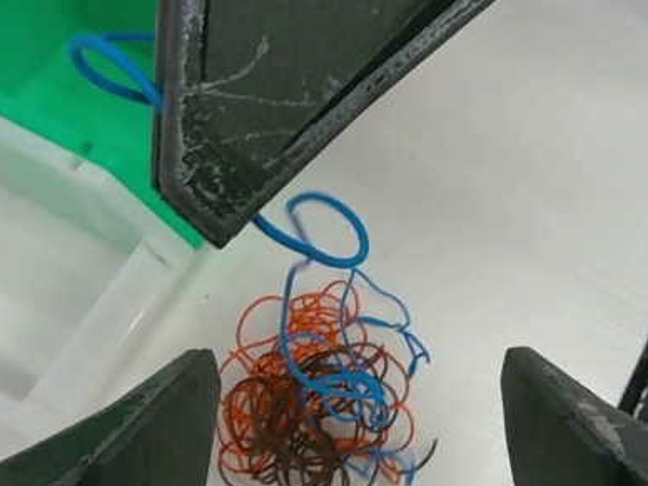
From pixel (251, 451), how far is the green plastic bin located at (7, 34)? No need to be exact. Use a full sentence.
The 3D distance between pixel (251, 451) and the green plastic bin located at (7, 34) comes to 28 centimeters.
Estimate the camera's range to the green plastic bin located at (7, 34). No need to be exact. Use a full sentence.
The green plastic bin located at (7, 34) lies at roughly 44 centimeters from the camera.
Give me the depth of pixel (470, 99). No need to be exact. Use a full sentence.
The distance between the lens and pixel (470, 99) is 46 centimeters.
Is pixel (251, 451) farther from the camera than pixel (186, 391), or is it the other way around? Use a full sentence.
Comparing pixel (186, 391) and pixel (251, 451), the more distant object is pixel (251, 451).
How far is pixel (398, 92) from me, looking through this camera? No need to be exact. Use a full sentence.
The distance from the camera to pixel (398, 92) is 47 centimeters.
Find the distance between pixel (162, 316) and the camera. No need to be exact. Use a full sentence.
The camera sees pixel (162, 316) at a depth of 40 centimeters.
depth from camera for pixel (164, 57)
No need to be exact. Use a full sentence.
Measured from the camera, pixel (164, 57) is 10 centimeters away.
